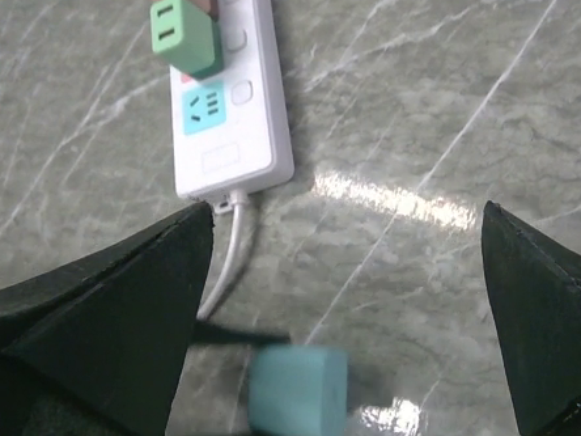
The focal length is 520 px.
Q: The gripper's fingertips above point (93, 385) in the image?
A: yes
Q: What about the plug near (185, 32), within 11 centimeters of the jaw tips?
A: no
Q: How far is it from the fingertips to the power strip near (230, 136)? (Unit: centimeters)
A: 21.0 centimeters
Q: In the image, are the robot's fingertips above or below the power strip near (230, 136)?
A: below
